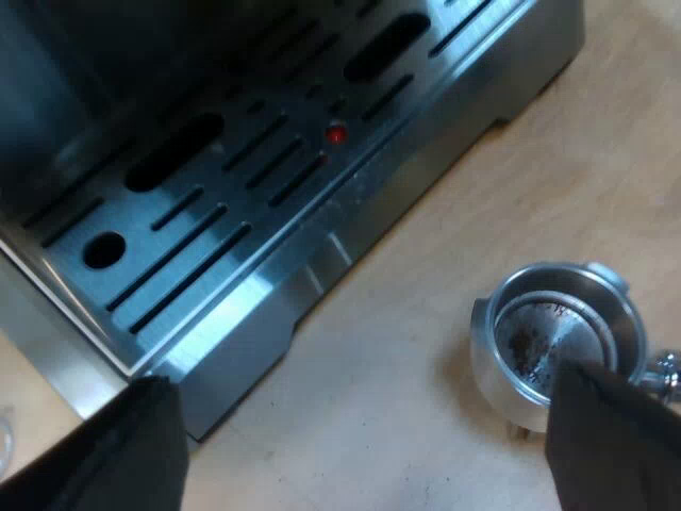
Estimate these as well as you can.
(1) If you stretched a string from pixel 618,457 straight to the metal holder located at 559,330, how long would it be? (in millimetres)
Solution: Looks like 171mm.
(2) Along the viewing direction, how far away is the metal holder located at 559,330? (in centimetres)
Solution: Roughly 25.9cm.
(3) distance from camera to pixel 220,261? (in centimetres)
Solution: Its depth is about 27.6cm.
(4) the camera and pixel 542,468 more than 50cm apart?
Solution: No
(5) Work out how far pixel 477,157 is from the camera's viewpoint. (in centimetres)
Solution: Maybe 35.8cm.
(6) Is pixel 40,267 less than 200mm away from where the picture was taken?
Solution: No
